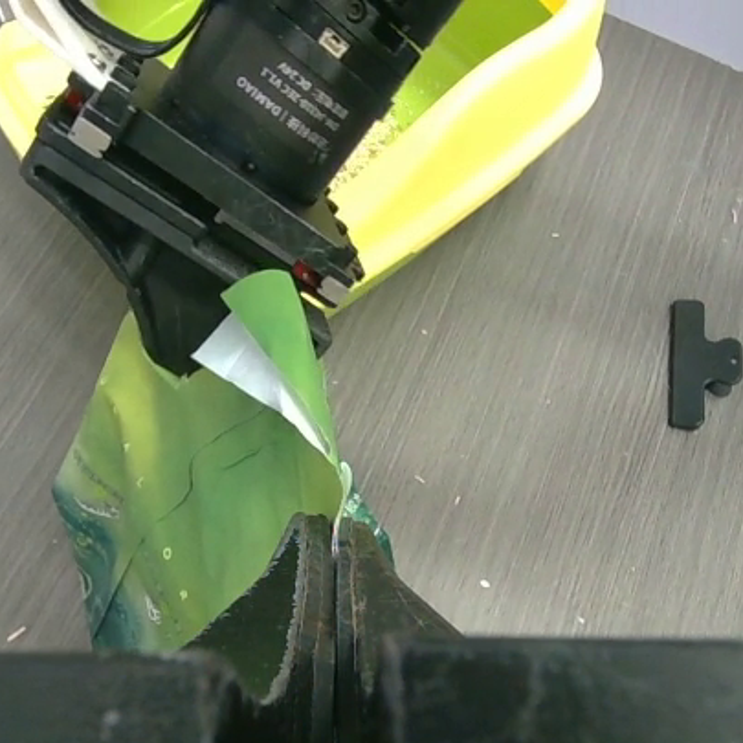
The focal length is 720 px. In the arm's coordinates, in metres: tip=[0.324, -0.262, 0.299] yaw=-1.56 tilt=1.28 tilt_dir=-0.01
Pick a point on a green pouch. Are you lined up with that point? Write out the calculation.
Green pouch: at (182, 485)
Going straight down, the gripper lands at: (298, 668)
Error right in the picture ≈ -0.042 m
Error up in the picture ≈ 0.033 m
Picture right, in the arm's axes = (cos(yaw), sin(yaw)) = (cos(-1.56), sin(-1.56)) = (0.011, -1.000)
Picture up, in the arm's axes = (-sin(yaw), cos(yaw)) = (1.000, 0.011)
Move = error right × picture right + error up × picture up = -0.042 × (0.011, -1.000) + 0.033 × (1.000, 0.011) = (0.033, 0.042) m
New position = tip + move = (0.324, -0.262) + (0.033, 0.042) = (0.357, -0.220) m
Length of the move = √(0.033² + 0.042²) = 0.053 m
Lined up (within 0.02 m)? 0.053 ≥ 0.02, so no
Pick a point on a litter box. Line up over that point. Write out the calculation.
Litter box: at (507, 77)
Going straight down, the gripper lands at: (298, 668)
Error right in the picture ≈ 0.103 m
Error up in the picture ≈ 0.295 m
Picture right, in the arm's axes = (cos(yaw), sin(yaw)) = (cos(-1.56), sin(-1.56)) = (0.011, -1.000)
Picture up, in the arm's axes = (-sin(yaw), cos(yaw)) = (1.000, 0.011)
Move = error right × picture right + error up × picture up = 0.103 × (0.011, -1.000) + 0.295 × (1.000, 0.011) = (0.296, -0.100) m
New position = tip + move = (0.324, -0.262) + (0.296, -0.100) = (0.620, -0.362) m
Length of the move = √(0.296² + (-0.100)²) = 0.312 m
Lined up before moving (within 0.02 m)? 0.312 ≥ 0.02, so no
